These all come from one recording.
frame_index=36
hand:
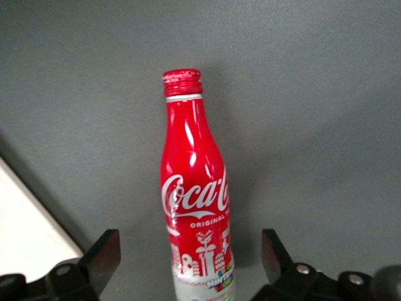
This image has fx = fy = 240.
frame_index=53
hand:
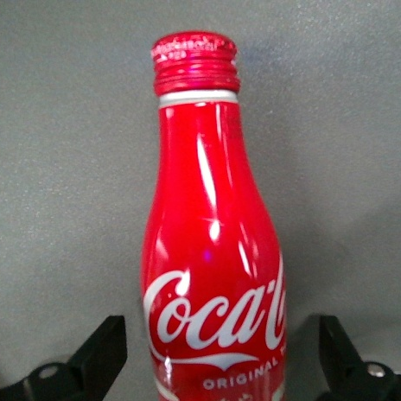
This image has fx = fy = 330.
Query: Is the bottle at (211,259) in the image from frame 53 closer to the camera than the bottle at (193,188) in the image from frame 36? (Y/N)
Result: Y
